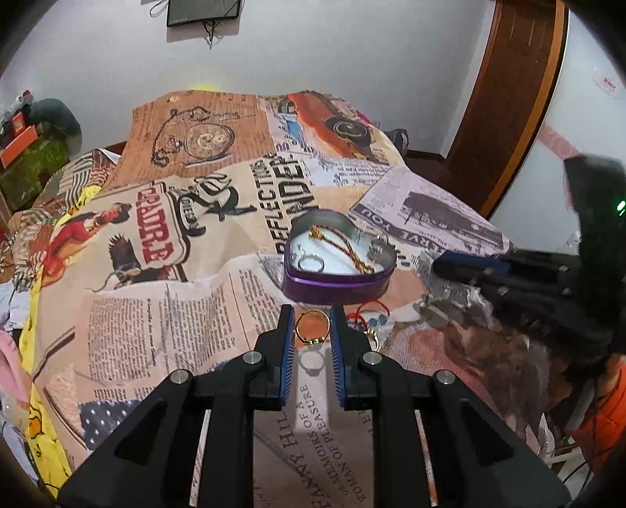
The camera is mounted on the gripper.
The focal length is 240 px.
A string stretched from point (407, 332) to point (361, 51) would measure 166.0 cm.
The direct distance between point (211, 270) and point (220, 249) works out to 2.4 cm.
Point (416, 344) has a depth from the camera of 16.9 cm.
